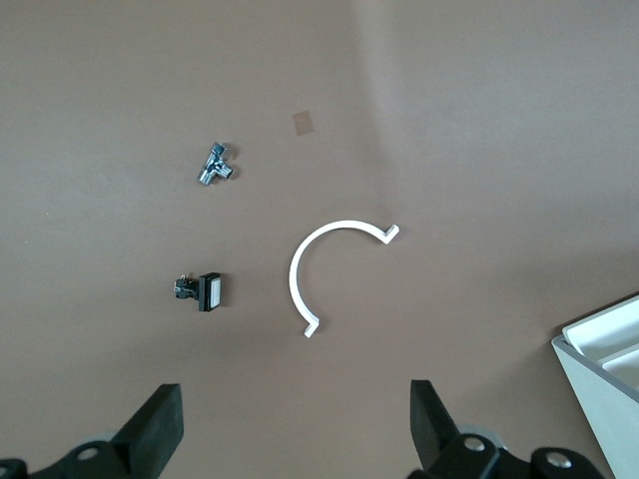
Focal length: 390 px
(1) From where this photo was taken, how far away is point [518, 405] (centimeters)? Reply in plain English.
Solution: Looking through the camera, point [518, 405] is about 56.5 cm away.
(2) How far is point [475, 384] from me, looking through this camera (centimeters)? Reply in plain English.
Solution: In camera coordinates, point [475, 384] has a depth of 56.4 cm.
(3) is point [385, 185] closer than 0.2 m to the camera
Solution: no
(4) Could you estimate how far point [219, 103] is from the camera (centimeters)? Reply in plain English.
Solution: Measured from the camera, point [219, 103] is 52.7 cm away.
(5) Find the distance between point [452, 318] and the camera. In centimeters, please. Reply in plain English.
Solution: Point [452, 318] sits 55.2 cm from the camera.
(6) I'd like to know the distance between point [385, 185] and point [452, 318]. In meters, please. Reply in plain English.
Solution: The distance of point [385, 185] from point [452, 318] is about 0.214 m.
